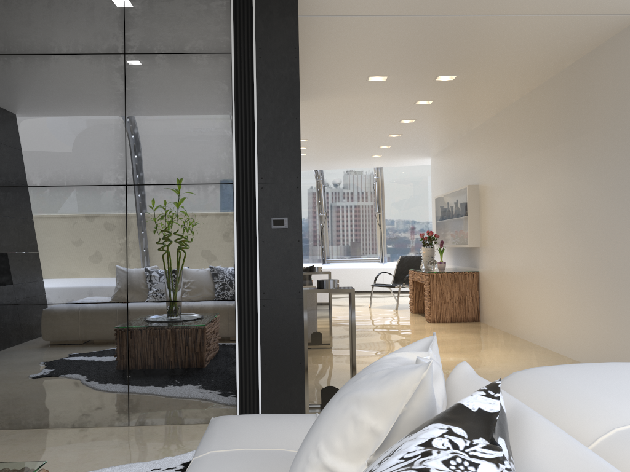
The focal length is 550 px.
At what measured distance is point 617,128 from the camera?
459cm

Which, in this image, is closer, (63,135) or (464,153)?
(63,135)

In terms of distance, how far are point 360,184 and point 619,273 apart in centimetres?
906

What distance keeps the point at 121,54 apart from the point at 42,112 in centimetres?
64

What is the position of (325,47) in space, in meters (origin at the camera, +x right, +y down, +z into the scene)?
(0.09, -1.65, 4.77)

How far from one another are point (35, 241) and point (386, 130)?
5732 millimetres

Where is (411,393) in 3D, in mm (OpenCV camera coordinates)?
(166, 270, 937)

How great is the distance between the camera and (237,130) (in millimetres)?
3658

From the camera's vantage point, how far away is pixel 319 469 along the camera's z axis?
1.03 m

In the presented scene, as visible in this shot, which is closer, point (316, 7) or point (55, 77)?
point (55, 77)

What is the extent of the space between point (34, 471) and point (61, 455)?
56.6 inches

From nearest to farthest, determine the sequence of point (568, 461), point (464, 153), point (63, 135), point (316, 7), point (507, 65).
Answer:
1. point (568, 461)
2. point (63, 135)
3. point (316, 7)
4. point (507, 65)
5. point (464, 153)

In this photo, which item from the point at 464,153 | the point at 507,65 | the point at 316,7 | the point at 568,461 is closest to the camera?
the point at 568,461

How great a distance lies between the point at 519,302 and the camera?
21.9 ft

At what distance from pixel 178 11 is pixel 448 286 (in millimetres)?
5755

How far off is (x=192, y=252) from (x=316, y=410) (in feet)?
4.43

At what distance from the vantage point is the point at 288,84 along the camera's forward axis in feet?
12.0

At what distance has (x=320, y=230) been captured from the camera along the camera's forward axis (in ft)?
44.8

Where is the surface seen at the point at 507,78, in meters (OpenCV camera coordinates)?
(2.03, -1.66, 5.75)

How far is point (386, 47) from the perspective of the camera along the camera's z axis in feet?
15.7

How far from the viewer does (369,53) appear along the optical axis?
4926 mm

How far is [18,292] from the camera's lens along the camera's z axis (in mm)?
3576
